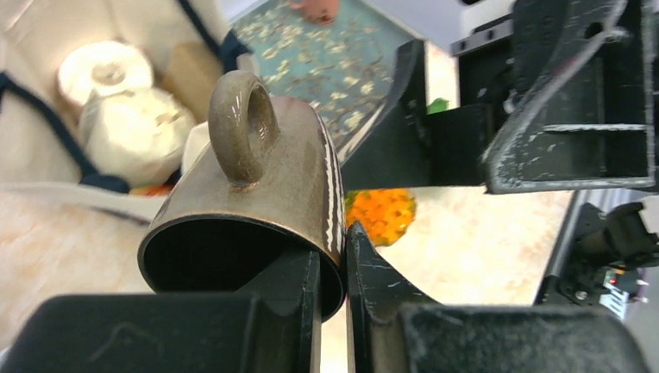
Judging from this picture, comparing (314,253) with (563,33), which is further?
(563,33)

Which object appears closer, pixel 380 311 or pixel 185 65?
pixel 380 311

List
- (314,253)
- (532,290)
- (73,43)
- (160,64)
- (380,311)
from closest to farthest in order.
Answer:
(380,311) → (314,253) → (73,43) → (160,64) → (532,290)

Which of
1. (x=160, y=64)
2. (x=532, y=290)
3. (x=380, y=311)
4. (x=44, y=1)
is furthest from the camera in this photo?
(x=532, y=290)

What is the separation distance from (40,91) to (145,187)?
152 millimetres

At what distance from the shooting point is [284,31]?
2.339 ft

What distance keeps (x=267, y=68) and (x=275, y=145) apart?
58.4 centimetres

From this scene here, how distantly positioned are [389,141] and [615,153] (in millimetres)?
111

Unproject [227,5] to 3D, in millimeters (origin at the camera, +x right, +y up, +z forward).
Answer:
(-191, 338, 688)

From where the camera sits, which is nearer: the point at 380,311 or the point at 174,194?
the point at 380,311

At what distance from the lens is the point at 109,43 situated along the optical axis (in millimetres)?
485

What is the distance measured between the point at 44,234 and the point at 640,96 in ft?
1.98

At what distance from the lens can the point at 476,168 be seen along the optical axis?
0.22 meters

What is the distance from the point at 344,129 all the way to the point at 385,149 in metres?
0.43

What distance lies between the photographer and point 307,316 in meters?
0.07

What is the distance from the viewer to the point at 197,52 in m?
0.46

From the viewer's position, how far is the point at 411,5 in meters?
0.84

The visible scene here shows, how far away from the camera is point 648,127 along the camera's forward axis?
14.5 centimetres

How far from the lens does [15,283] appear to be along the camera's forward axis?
0.45 metres

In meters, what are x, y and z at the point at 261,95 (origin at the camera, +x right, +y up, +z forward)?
(-0.020, 0.027, 0.110)

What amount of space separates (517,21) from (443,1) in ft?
2.25

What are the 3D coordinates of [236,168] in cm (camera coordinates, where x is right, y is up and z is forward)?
(-2.4, 0.5, 9.8)

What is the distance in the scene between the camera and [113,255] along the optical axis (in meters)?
0.48
